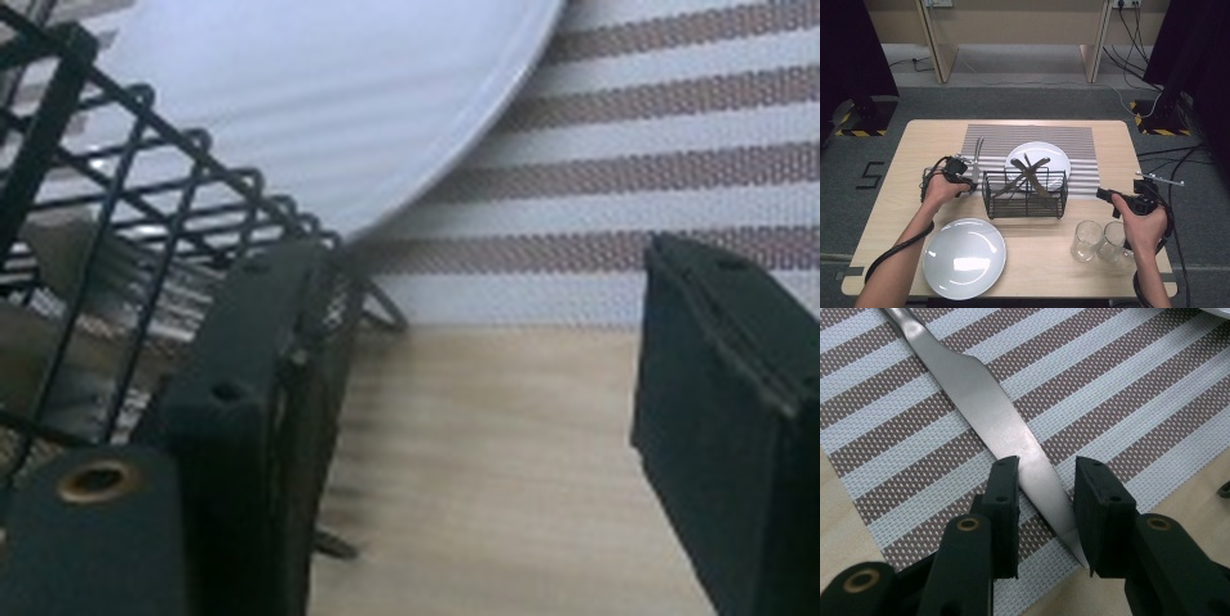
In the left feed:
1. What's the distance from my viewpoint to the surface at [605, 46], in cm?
about 27.4 centimetres
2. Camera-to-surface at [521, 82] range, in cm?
about 26.1 centimetres
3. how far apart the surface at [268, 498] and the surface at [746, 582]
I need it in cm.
about 3.9 centimetres
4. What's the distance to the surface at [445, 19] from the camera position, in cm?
about 30.6 centimetres
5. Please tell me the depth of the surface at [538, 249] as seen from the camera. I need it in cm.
about 25.7 centimetres
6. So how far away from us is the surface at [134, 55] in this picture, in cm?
about 38.0 centimetres
